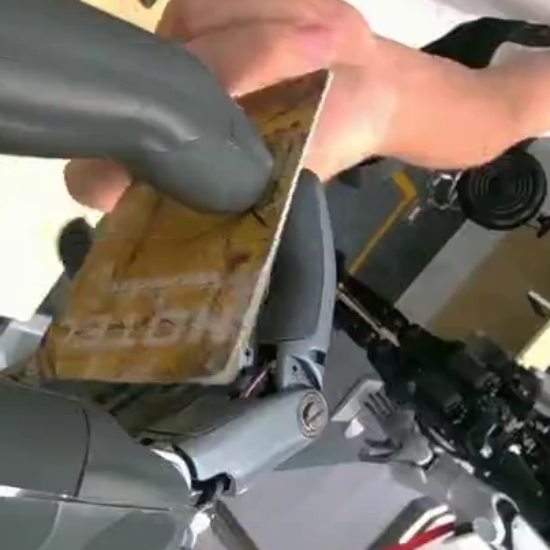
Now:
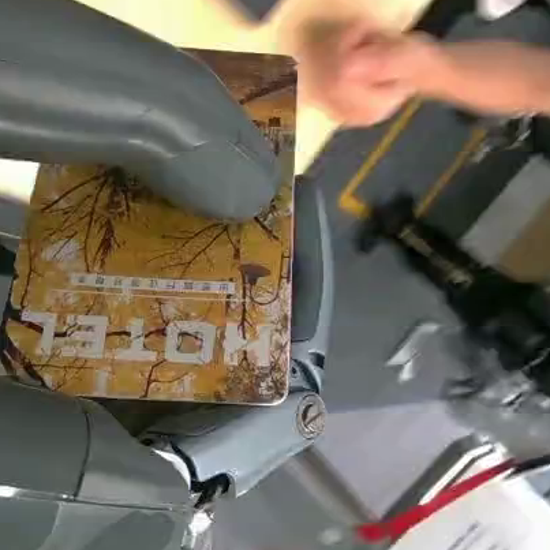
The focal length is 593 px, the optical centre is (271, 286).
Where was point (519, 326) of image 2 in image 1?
[440, 386]
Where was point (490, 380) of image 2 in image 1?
[407, 441]
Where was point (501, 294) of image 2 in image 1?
[422, 353]
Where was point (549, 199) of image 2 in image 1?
[480, 264]
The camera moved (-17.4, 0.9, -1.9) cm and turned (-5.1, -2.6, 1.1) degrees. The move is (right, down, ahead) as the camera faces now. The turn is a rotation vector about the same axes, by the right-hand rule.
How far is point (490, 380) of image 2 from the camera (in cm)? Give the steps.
Same point in image 1: (407, 441)
Lens distortion: small
Corrected for the turn = (407, 441) rotated by (5.1, 2.6, -1.1) degrees = (435, 384)
Disparity in x = 435 - 490 = -55 px
Pixels from centre = 435 - 271 = 164 px
Depth = (focal length * move right - pixels from centre * move ahead) / disparity = (593 * (-17.4) - 164 * (-1.9)) / (-55) = (-10318.2 - (-311.6)) / (-55) = -10006.6 / (-55) = 181.9 cm
